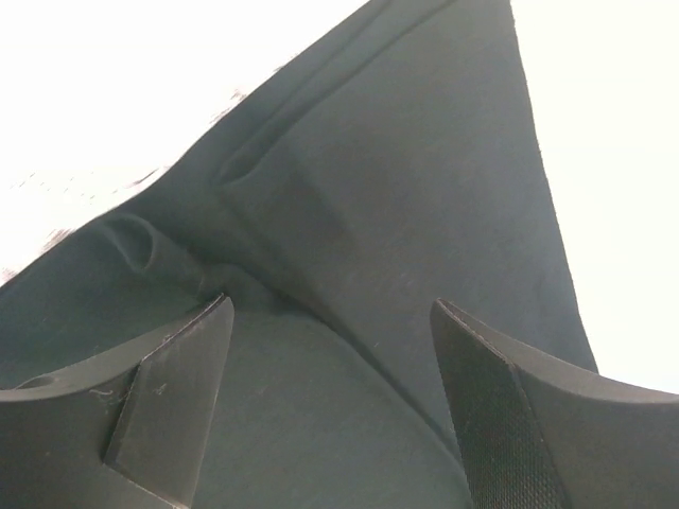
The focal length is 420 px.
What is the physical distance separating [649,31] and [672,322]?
286 millimetres

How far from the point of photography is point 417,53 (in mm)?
162

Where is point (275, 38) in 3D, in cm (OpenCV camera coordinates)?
(-1.9, -7.4, 13.8)

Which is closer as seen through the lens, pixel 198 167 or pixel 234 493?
pixel 198 167

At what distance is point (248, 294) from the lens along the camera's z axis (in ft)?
0.569

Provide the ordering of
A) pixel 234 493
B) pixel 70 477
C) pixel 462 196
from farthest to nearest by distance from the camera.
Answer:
1. pixel 234 493
2. pixel 462 196
3. pixel 70 477

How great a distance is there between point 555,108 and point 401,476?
0.811ft

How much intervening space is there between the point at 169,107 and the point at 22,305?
8.3cm

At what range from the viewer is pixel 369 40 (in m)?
0.152

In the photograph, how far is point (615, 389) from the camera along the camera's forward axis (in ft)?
0.210

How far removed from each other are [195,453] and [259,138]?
103 mm

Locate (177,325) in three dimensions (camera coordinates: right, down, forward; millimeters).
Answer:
(-41, 18, 112)

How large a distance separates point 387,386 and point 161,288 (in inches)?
5.51

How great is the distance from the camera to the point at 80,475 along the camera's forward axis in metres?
0.065

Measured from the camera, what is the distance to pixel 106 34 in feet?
0.390

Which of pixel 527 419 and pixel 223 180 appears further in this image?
pixel 223 180

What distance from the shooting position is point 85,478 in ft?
0.217

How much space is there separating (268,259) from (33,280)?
0.267 feet

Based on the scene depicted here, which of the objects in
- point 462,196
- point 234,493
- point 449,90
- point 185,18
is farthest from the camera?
point 234,493

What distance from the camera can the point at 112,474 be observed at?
74mm

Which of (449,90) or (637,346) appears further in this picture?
(637,346)

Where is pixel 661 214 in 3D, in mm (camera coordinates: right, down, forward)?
(235, -31, 292)

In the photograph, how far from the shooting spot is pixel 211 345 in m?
0.128
